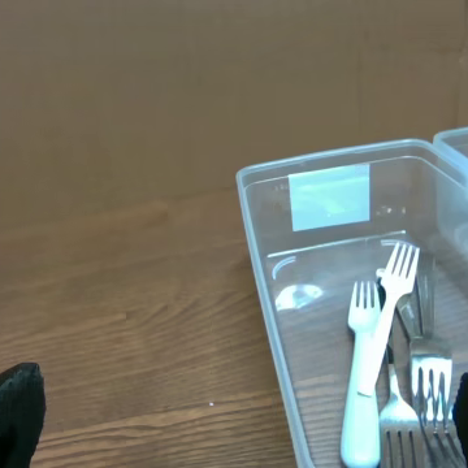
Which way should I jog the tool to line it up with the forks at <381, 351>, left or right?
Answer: right
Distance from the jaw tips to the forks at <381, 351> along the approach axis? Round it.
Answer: 6 inches
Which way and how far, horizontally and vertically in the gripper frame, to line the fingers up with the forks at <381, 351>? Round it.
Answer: right 4 inches, down 5 inches
